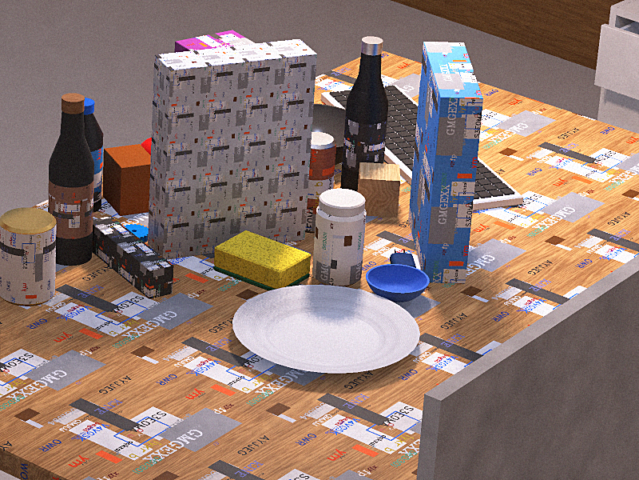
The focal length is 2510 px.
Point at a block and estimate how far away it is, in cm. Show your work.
Position in the image: (127, 179)
Endpoints: (125, 214), (127, 146)
Apparent size = √((127 − 125)² + (214 − 146)²) = 68 px
Actual size ≈ 9.9 cm
Depth = focal length × actual size ÷ apparent size = 2510 × 9.9 ÷ 68 = 365.4 cm
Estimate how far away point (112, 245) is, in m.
3.35
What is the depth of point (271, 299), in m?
3.28
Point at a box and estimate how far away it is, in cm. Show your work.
Position in the image: (230, 146)
Endpoints: (229, 238), (235, 45)
Apparent size = √((235 − 229)² + (238 − 45)²) = 193 px
Actual size ≈ 26.6 cm
Depth = focal length × actual size ÷ apparent size = 2510 × 26.6 ÷ 193 = 345.9 cm
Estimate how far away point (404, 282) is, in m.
3.37
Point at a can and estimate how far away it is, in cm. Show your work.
Position in the image: (27, 256)
Endpoints: (28, 207), (28, 306)
Apparent size = 306 − 207 = 99 px
Actual size ≈ 12.7 cm
Depth = focal length × actual size ÷ apparent size = 2510 × 12.7 ÷ 99 = 322.0 cm
